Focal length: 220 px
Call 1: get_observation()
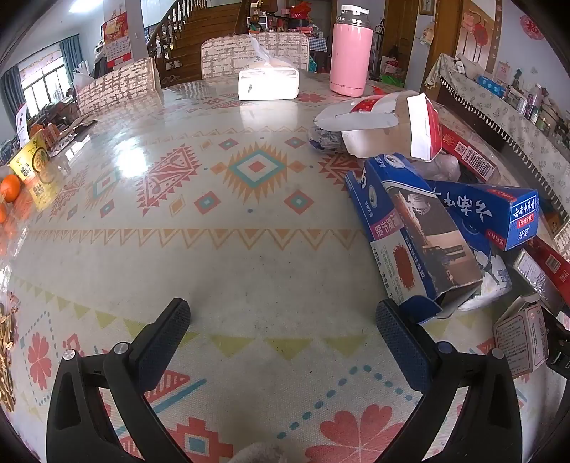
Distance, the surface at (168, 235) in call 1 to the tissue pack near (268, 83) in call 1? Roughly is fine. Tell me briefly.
Estimated: 27 cm.

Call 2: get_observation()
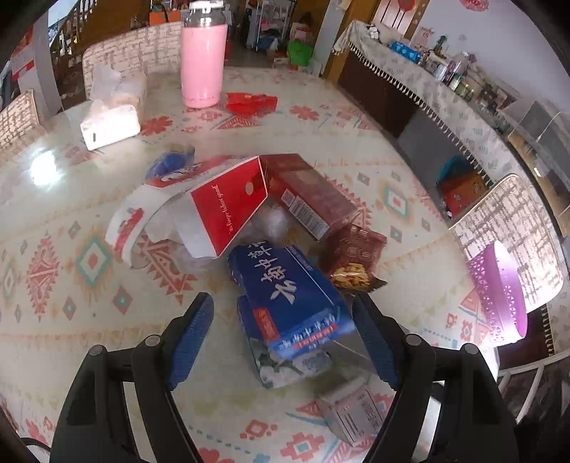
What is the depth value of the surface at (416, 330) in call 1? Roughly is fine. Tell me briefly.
7 cm from the camera.

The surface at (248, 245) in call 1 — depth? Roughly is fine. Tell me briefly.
It's about 14 cm away.

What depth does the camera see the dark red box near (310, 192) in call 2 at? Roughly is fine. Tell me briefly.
That's 18 cm.

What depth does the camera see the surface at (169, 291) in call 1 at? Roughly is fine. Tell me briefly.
I'd estimate 12 cm.

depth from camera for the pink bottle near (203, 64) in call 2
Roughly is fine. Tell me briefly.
Looks like 23 cm.

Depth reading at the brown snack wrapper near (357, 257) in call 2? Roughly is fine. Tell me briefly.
Estimated at 18 cm.

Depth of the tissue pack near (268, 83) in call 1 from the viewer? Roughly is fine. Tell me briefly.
28 cm or so.

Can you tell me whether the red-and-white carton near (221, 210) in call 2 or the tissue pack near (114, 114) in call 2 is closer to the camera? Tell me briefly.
The red-and-white carton is the nearer one.

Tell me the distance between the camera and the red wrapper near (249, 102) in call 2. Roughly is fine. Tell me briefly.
Somewhere near 29 cm.

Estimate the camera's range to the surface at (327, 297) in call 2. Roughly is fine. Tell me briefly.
Roughly 12 cm.

